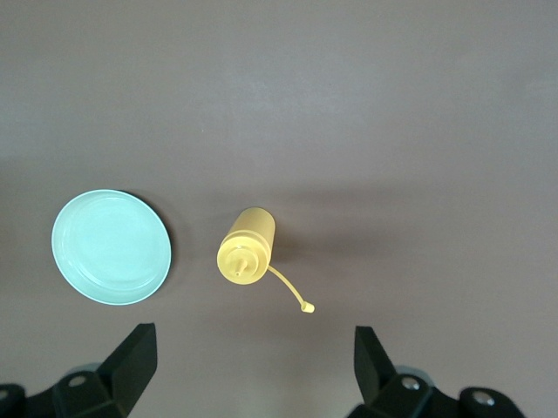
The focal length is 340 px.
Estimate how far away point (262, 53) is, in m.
0.504
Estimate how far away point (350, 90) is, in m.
0.510
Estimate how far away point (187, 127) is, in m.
0.530
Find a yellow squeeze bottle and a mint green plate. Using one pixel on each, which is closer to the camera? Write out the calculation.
Yellow squeeze bottle: at (245, 250), depth ≈ 39.0 cm
Mint green plate: at (111, 243), depth ≈ 56.7 cm
Depths: 39.0 < 56.7
Closer: yellow squeeze bottle
